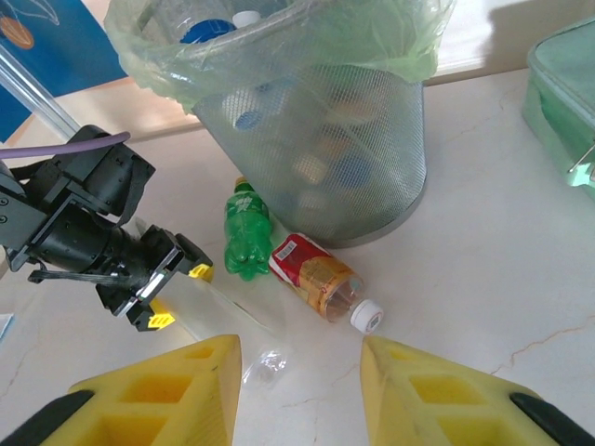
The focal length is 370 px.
**Which lateral direction increases the gripper's distance from the green bottle at 246,232? Return JSON.**
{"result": "right"}

**To back off from the red bottle at 311,274, should the gripper slide right or left? Return JSON.**
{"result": "left"}

